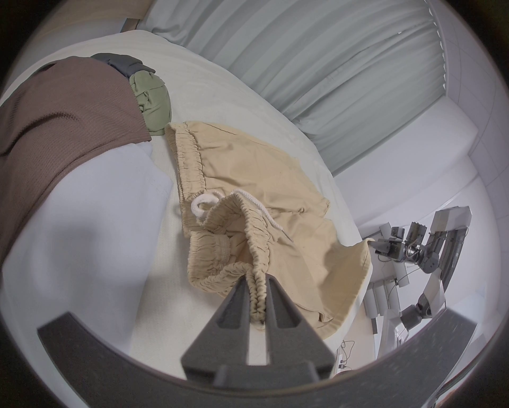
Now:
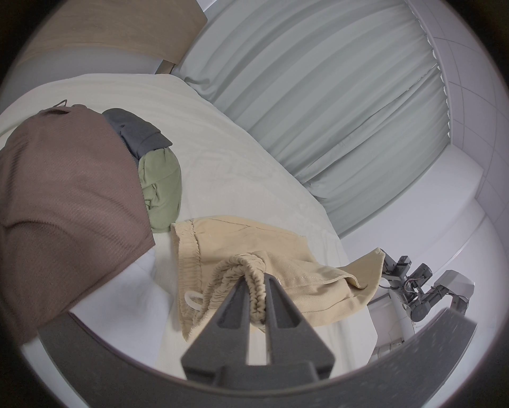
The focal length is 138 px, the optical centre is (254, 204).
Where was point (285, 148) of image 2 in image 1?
[269, 84]
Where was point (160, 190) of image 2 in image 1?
[151, 97]
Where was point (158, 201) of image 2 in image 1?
[151, 105]
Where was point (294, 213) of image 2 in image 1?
[284, 139]
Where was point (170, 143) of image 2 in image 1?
[153, 71]
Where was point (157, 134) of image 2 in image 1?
[140, 63]
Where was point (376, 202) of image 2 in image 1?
[367, 141]
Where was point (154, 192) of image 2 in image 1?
[146, 98]
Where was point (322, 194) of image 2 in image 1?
[311, 130]
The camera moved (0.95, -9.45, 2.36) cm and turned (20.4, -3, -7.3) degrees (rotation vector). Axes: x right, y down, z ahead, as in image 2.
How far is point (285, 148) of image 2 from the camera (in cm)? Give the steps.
Match in image 1: (269, 84)
Lens distortion: too large to triangulate
Depth ≈ 112.6 cm
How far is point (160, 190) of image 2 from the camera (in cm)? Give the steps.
Match in image 1: (151, 97)
Lens distortion: too large to triangulate
Depth ≈ 17.0 cm
